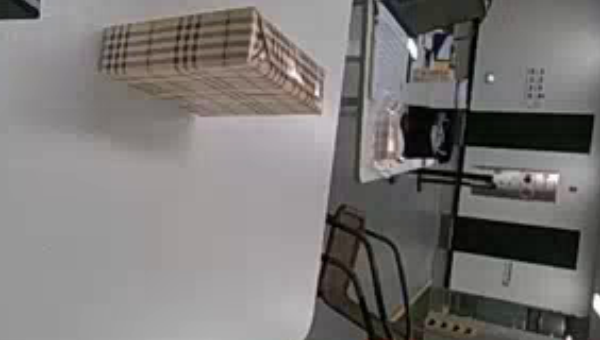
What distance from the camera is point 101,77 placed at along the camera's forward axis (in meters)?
0.273

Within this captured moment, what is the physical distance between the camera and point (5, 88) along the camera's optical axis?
0.219m

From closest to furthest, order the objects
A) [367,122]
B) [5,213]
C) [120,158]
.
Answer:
[5,213]
[120,158]
[367,122]

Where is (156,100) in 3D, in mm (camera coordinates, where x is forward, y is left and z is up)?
(319, 102, 49)

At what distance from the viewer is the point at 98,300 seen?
288mm

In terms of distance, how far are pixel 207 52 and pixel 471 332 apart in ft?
27.256

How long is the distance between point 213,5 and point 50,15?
0.156m

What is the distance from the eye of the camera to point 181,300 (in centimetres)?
36.9

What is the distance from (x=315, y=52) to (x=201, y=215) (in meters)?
0.289

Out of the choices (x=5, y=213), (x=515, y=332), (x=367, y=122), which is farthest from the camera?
(x=515, y=332)

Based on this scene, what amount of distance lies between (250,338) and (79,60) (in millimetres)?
341

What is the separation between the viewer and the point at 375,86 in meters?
1.195

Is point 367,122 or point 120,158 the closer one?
point 120,158

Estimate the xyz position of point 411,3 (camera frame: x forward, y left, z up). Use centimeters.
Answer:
(121.5, -28.1, 42.6)

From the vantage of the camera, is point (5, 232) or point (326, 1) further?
point (326, 1)

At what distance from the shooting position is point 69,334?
267 millimetres

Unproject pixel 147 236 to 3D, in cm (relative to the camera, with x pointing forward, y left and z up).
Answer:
(32.5, 11.0, -4.9)

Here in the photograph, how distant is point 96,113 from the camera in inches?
10.71

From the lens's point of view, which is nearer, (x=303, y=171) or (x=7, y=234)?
(x=7, y=234)

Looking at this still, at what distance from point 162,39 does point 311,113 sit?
11.4cm

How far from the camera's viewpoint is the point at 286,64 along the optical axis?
0.258 m

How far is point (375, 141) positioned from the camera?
4.049 feet

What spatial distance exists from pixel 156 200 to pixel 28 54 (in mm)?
135
